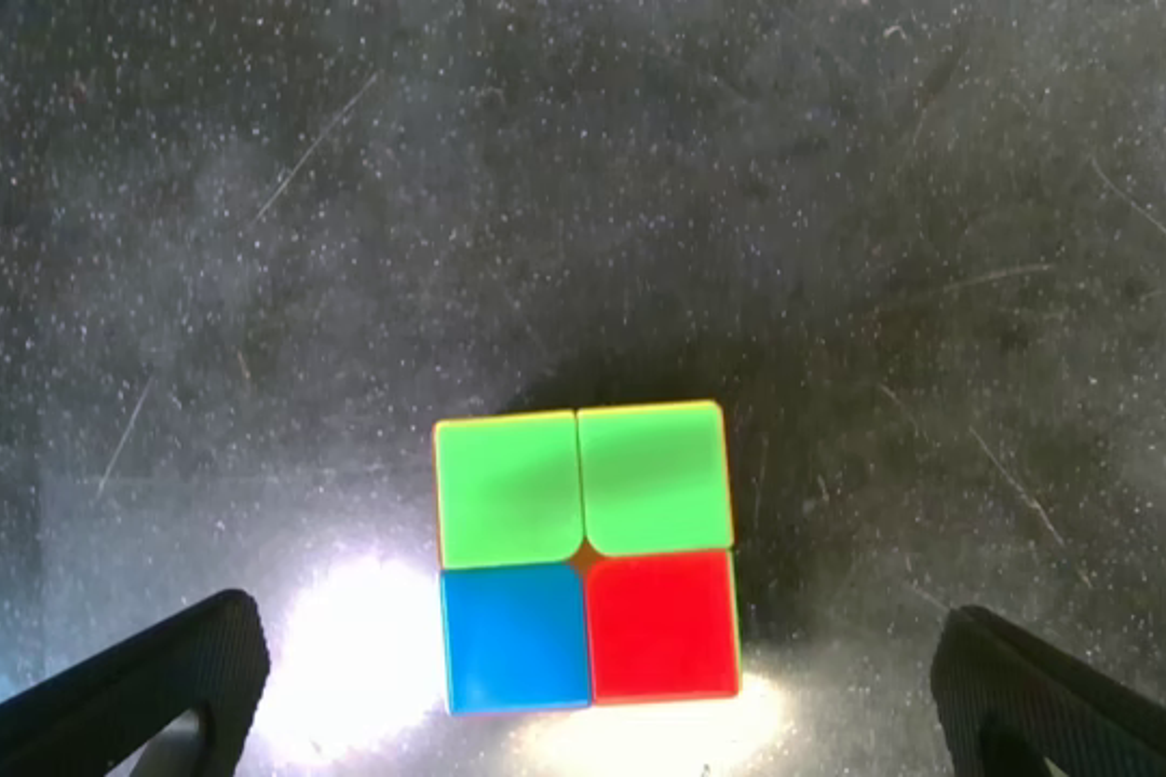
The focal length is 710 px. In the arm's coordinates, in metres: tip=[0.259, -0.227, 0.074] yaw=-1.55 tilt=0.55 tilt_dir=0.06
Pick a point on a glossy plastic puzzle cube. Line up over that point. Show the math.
Glossy plastic puzzle cube: pixel (584, 495)
Going straight down, the gripper lands at: (605, 581)
Gap right in the image: about -0.004 m
Gap up in the image: about 0.015 m
Image right, in the arm's axes = (cos(yaw), sin(yaw)) = (cos(-1.55), sin(-1.55)) = (0.021, -1.000)
Image up, in the arm's axes = (-sin(yaw), cos(yaw)) = (1.000, 0.021)
Move = gap right * image right + gap up * image up = -0.004 * (0.021, -1.000) + 0.015 * (1.000, 0.021) = (0.015, 0.004) m
Target = tip + move = (0.259, -0.227) + (0.015, 0.004) = (0.274, -0.223) m
Distance to move = sqrt(0.015^2 + 0.004^2) = 0.016 m
Lined up already (within 0.02 m)? 0.016 < 0.02, so yes
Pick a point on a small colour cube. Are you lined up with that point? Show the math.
Small colour cube: pixel (659, 596)
Going straight down, the gripper lands at: (605, 581)
Gap right in the image: about 0.010 m
Gap up in the image: about -0.002 m
Image right, in the arm's axes = (cos(yaw), sin(yaw)) = (cos(-1.55), sin(-1.55)) = (0.021, -1.000)
Image up, in the arm's axes = (-sin(yaw), cos(yaw)) = (1.000, 0.021)
Move = gap right * image right + gap up * image up = 0.010 * (0.021, -1.000) + (-0.002) * (1.000, 0.021) = (-0.002, -0.010) m
Target = tip + move = (0.259, -0.227) + (-0.002, -0.010) = (0.257, -0.237) m
Distance to move = sqrt((-0.002)^2 + (-0.010)^2) = 0.010 m
Lined up (within 0.02 m)? 0.010 < 0.02, so yes
